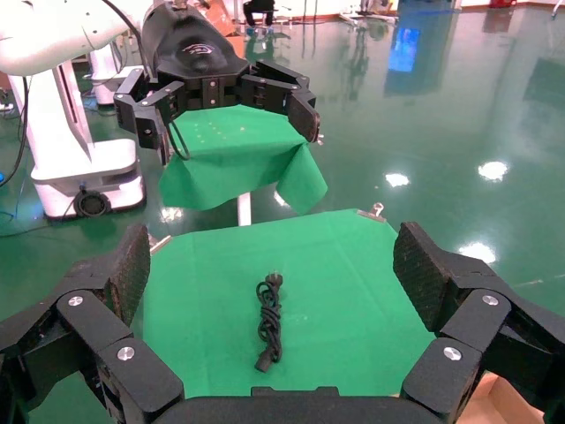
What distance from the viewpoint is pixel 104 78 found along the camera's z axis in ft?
11.37

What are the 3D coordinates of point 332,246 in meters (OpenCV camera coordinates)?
(0.110, 0.077, 0.886)

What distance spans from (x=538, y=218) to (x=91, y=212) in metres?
2.26

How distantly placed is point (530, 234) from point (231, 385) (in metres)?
1.68

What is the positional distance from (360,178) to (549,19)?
5.43m

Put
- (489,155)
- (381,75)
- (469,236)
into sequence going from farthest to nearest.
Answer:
(381,75), (489,155), (469,236)

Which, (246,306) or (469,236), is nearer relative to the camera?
(246,306)

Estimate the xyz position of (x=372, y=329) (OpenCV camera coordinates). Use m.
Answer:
(0.156, 0.208, 0.690)

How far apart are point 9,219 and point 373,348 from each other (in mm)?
2147

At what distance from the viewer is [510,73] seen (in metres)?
3.74

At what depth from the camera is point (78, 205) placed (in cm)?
201.5

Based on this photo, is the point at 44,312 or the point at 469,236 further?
the point at 469,236

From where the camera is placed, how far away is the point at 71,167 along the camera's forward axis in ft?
6.46

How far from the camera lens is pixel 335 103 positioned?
3074mm

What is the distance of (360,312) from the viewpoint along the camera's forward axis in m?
0.72

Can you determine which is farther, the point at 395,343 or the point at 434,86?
the point at 434,86

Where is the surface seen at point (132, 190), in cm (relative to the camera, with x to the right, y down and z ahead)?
(-85.9, -12.4, 213.9)

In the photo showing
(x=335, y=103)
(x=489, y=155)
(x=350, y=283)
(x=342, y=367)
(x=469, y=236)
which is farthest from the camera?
(x=335, y=103)

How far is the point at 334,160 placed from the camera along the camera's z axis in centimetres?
231.5

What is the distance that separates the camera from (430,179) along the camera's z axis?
7.083 feet

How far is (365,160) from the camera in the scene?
232.3 cm

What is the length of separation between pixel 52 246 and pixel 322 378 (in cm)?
172.6

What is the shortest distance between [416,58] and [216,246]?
392.7 centimetres
